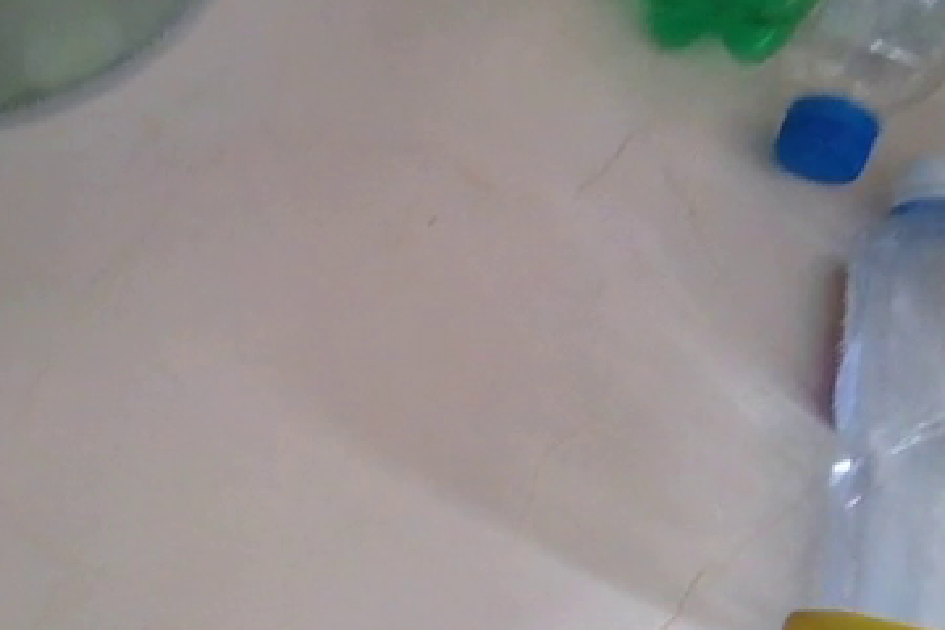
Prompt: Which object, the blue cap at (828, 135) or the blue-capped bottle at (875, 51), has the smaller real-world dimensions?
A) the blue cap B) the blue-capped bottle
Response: A

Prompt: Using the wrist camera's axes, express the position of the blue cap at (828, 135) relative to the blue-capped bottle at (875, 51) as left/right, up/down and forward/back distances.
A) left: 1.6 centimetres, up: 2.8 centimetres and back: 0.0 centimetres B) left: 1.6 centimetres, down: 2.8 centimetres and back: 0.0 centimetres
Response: B

